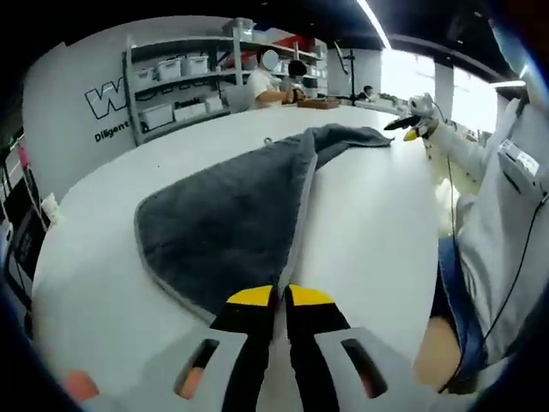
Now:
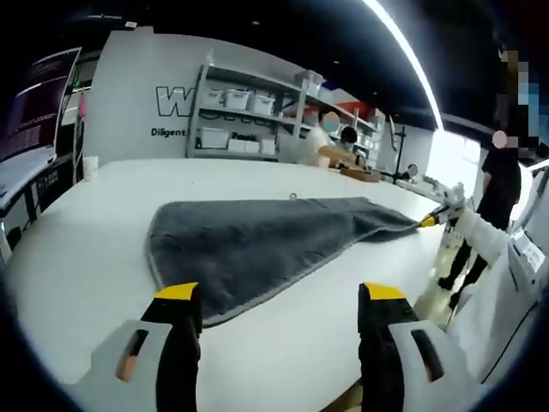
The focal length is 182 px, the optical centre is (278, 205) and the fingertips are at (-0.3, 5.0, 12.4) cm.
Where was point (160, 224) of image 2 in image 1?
[147, 230]
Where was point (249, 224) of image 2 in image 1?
[245, 184]
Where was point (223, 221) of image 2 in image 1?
[215, 193]
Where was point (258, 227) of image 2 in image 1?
[257, 184]
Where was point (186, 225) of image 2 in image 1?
[177, 217]
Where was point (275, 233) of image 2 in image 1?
[277, 184]
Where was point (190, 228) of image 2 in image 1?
[183, 220]
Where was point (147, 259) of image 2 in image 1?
[156, 280]
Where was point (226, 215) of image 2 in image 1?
[213, 184]
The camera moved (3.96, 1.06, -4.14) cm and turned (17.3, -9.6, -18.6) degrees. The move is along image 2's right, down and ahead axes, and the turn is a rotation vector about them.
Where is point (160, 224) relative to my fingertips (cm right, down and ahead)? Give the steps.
Match in image 1: (147, 230)
Lens distortion: too large to triangulate
Depth by eye ≈ 25.6 cm
Right of the camera ≈ -19.5 cm
Down from the camera ≈ 3.1 cm
Offset = (right, down, depth) − fingertips = (-19.5, 3.1, 25.6) − (-0.3, 5.0, 12.4) = (-19.2, -1.9, 13.2) cm
Is that point where the fingertips would close? no
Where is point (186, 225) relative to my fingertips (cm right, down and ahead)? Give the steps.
Match in image 1: (177, 217)
Lens distortion: too large to triangulate
Depth by eye ≈ 26.9 cm
Right of the camera ≈ -14.9 cm
Down from the camera ≈ 3.2 cm
Offset = (right, down, depth) − fingertips = (-14.9, 3.2, 26.9) − (-0.3, 5.0, 12.4) = (-14.6, -1.8, 14.5) cm
Is that point where the fingertips would close? no
